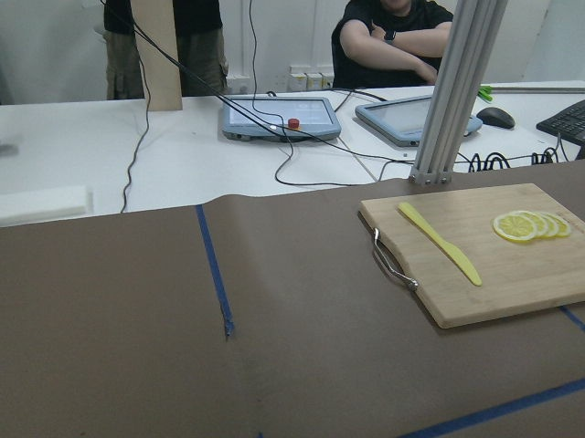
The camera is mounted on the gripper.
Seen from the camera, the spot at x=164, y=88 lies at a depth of 1102 millimetres.
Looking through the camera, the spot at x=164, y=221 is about 603 millimetres away.
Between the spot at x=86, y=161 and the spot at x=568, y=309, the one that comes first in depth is the spot at x=568, y=309.
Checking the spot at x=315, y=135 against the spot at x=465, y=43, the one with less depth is the spot at x=465, y=43.
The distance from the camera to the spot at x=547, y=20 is 2100 millimetres.
